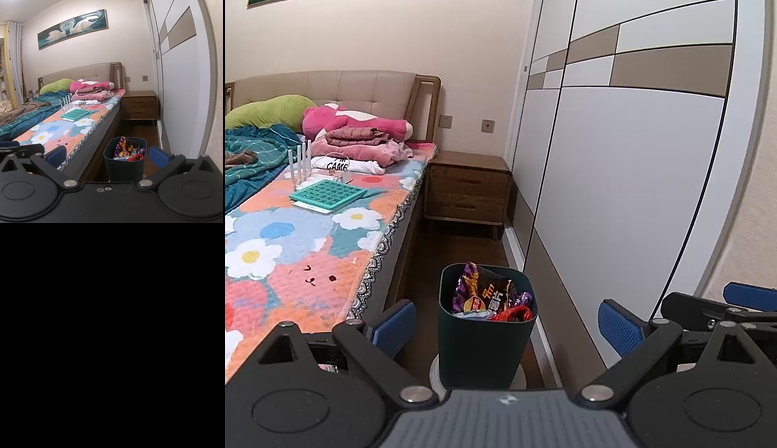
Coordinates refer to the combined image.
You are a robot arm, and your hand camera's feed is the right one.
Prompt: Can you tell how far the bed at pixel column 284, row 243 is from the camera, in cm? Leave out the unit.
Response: 63.0

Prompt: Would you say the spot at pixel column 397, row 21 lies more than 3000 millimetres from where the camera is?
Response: No.

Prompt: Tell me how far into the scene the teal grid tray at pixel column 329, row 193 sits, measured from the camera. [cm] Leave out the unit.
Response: 92.2

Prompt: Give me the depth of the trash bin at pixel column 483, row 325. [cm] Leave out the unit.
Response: 59.7

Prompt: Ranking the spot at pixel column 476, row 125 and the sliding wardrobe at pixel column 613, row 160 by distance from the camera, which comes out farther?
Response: spot at pixel column 476, row 125

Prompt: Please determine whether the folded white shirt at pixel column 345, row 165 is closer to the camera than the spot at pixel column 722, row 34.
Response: No.

